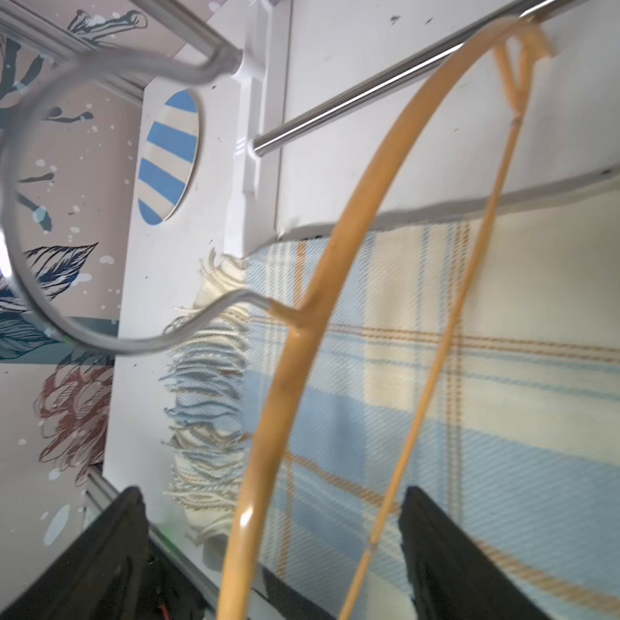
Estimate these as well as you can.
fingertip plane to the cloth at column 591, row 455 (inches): 2
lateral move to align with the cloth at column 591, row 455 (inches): right 6
